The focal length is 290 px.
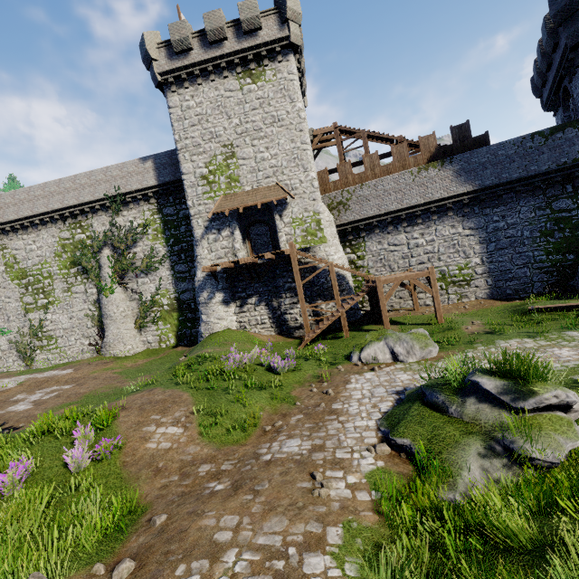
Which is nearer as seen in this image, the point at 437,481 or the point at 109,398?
the point at 437,481

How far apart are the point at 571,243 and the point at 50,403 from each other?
31944mm

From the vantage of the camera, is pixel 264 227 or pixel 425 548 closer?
pixel 425 548

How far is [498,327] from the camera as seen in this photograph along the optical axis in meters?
13.2

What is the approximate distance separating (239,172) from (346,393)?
17.3 m

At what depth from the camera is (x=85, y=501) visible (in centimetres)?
589

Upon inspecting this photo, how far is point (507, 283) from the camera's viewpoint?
64.1 feet

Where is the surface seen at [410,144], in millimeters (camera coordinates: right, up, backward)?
(9230, 11097, -22125)

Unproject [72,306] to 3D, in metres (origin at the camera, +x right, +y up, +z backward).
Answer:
(-19.67, -1.52, -26.28)

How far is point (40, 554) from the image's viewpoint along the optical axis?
445 centimetres

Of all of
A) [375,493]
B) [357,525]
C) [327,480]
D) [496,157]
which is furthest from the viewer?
[496,157]

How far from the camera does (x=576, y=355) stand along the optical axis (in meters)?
9.73

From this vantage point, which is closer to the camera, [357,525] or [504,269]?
[357,525]

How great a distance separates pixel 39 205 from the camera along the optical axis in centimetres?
2561

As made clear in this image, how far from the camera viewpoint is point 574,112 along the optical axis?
18141mm

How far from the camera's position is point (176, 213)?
81.6ft

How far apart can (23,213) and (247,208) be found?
20.8m

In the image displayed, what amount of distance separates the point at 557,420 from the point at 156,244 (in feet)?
87.3

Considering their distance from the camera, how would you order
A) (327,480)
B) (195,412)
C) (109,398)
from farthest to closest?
(109,398) → (195,412) → (327,480)

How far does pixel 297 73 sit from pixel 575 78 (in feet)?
56.1

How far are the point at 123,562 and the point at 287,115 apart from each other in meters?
23.3

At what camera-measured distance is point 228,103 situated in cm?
2100

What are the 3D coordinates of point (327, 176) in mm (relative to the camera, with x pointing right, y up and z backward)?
(3007, 9021, -23188)
